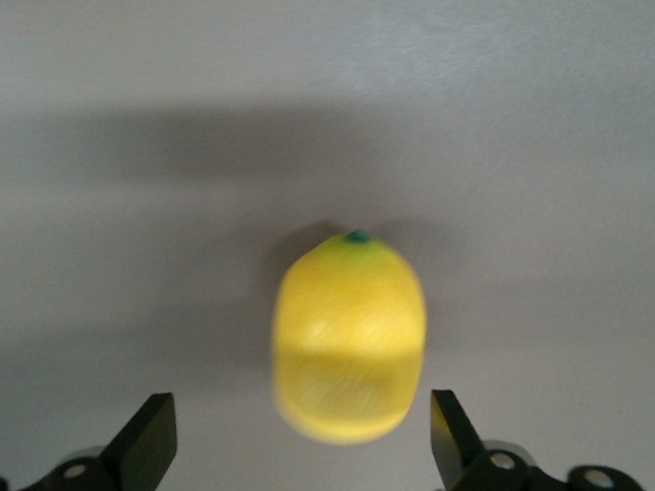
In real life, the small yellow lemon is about 8.2 centimetres long.
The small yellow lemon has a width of 5.7 centimetres.
